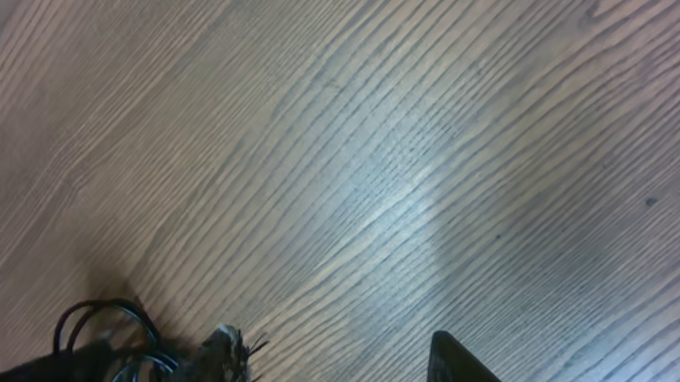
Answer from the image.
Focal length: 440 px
I want to know how far pixel <334, 300> is from the camera. I need it in cm. -> The z-distance from the camera to pixel <334, 300> is 34.8 cm.
In the actual world, pixel <584, 294> is how far from pixel <305, 315> (cm)? -> As the crow flies, pixel <584, 294> to pixel <305, 315> is 20.9 cm.
What distance is pixel <381, 291> from the camera at (cm)? -> In camera coordinates, pixel <381, 291> has a depth of 33.8 cm.
Need depth of pixel <293, 55> from the camera. I need it in cm. -> In camera coordinates, pixel <293, 55> has a depth of 34.7 cm.
What is the distance between the camera and pixel <305, 315> (cm)? -> Looking through the camera, pixel <305, 315> is about 35.4 cm away.
Estimate depth: pixel <581, 374>. I need it in cm. -> Pixel <581, 374> has a depth from the camera of 30.5 cm.
How long would a straight line from pixel <580, 337> to pixel <381, 291> be (cm)? -> The Euclidean distance from pixel <580, 337> to pixel <381, 291> measures 14.4 cm.
Say whether pixel <580, 337> is located less than 10 cm from the camera that shot this. -> No
